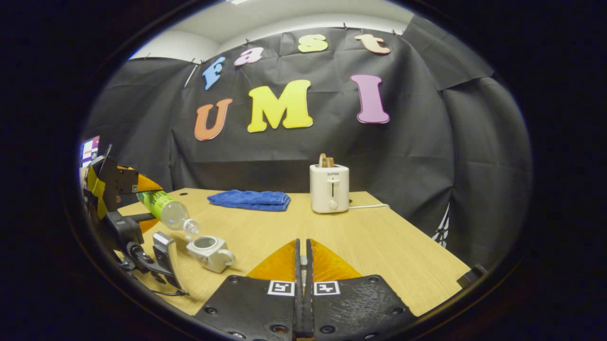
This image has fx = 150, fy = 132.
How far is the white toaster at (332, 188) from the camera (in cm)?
50.1
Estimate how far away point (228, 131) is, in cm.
76.4
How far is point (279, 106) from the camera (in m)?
0.710
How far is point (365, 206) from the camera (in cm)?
52.2
